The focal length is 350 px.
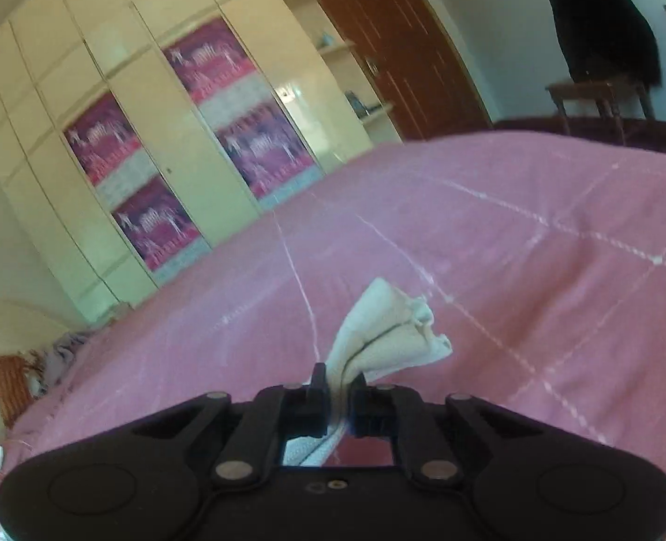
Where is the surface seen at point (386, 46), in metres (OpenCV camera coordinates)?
(0.388, -1.687, 2.210)

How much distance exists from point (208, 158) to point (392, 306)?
1937 mm

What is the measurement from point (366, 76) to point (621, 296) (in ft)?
8.206

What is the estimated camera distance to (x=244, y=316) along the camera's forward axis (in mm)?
576

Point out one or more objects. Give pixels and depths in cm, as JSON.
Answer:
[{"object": "dark garment", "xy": [598, 64], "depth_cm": 111.0}, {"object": "bedspread", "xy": [534, 251], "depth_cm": 30.8}]

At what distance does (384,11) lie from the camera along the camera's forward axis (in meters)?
2.115

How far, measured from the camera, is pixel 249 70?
67.27 inches

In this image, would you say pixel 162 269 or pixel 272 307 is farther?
pixel 162 269

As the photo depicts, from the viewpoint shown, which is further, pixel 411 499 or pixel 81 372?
pixel 81 372

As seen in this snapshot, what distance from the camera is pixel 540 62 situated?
67.27 inches

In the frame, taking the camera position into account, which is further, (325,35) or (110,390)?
(325,35)

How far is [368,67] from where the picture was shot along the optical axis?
7.342 ft

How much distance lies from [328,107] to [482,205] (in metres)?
1.683

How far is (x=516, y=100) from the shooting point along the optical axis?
2180mm

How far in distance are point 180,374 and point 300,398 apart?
508mm

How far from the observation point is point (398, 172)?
0.792m

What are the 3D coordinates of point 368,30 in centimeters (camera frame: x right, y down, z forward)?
(25.2, -179.2, 214.6)

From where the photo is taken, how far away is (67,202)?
1642 millimetres
